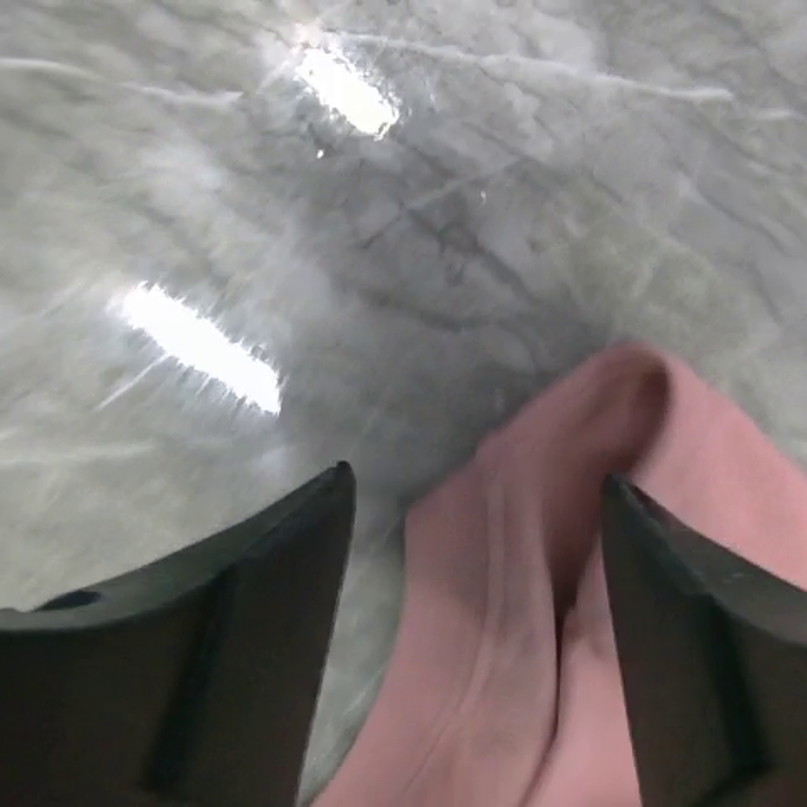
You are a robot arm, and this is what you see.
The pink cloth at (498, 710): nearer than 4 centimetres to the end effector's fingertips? no
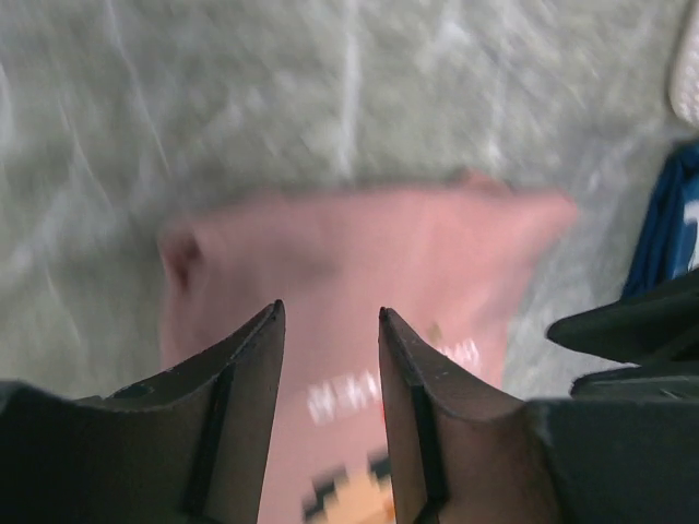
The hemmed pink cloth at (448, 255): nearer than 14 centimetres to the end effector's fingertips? yes
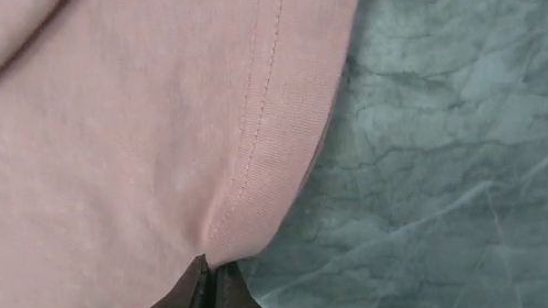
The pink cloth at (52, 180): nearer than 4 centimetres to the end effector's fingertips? no
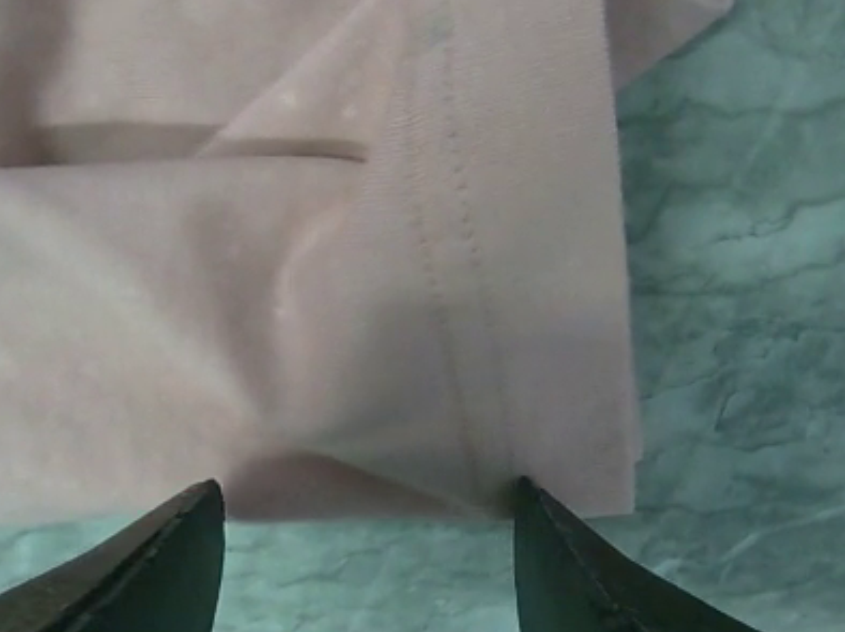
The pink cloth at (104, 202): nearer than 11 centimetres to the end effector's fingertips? yes
